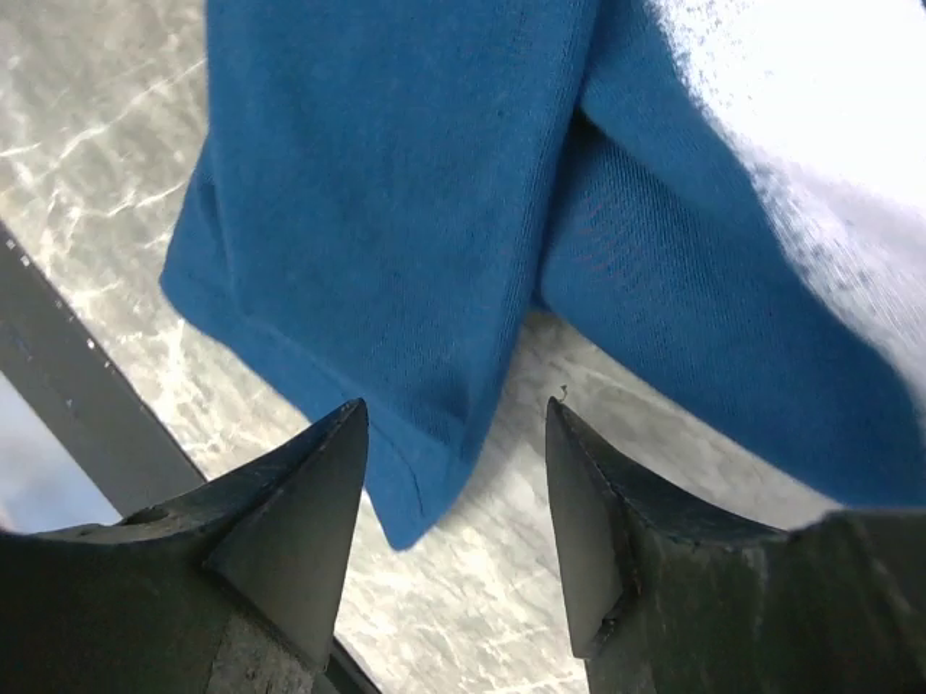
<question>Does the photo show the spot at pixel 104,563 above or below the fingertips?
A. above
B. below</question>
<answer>B</answer>
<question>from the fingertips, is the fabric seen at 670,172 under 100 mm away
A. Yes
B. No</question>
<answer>A</answer>
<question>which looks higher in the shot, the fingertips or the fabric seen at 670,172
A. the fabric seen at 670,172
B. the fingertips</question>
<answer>A</answer>
